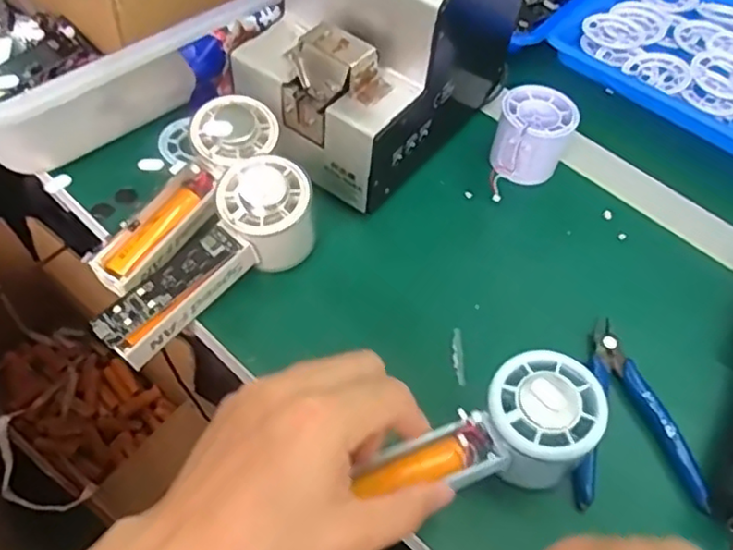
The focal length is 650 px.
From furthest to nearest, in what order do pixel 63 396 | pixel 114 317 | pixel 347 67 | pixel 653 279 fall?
pixel 63 396 > pixel 653 279 > pixel 347 67 > pixel 114 317

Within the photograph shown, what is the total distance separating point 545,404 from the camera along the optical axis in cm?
32.6

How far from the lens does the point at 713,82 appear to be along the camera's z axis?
0.579m

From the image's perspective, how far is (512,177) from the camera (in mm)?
486

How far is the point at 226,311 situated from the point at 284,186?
3.48 inches

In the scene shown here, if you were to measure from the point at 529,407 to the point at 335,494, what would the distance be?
11.1 cm

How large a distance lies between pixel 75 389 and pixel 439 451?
0.924 m

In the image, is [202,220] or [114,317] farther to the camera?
[202,220]

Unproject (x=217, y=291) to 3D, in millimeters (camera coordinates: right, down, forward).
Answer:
(-93, 10, 407)

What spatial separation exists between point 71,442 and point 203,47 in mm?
828

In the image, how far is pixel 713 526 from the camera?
35.4 centimetres

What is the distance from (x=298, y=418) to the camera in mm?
276

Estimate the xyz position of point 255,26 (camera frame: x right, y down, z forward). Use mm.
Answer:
(-80, -179, 469)

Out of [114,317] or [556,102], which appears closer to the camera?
[114,317]

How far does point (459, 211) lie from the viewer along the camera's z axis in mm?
480

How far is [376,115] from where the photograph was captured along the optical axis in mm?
414

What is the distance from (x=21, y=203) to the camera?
1030 millimetres

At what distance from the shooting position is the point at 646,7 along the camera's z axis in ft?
2.152

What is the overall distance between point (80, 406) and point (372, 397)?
91.4 centimetres

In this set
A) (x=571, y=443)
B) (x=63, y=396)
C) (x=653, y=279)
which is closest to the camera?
(x=571, y=443)

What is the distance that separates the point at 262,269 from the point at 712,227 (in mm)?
321

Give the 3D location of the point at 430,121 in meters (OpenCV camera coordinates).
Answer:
(0.045, -0.109, 0.463)

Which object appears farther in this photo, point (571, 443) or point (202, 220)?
point (202, 220)
